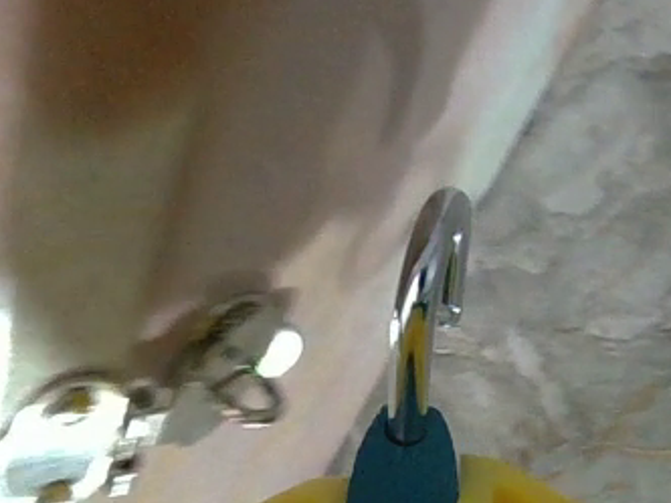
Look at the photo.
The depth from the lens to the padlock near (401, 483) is 3.3 inches.
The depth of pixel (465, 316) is 5.5 inches.
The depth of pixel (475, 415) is 5.6 inches.
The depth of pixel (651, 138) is 4.3 inches.
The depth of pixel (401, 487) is 3.3 inches.
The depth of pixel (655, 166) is 4.3 inches.
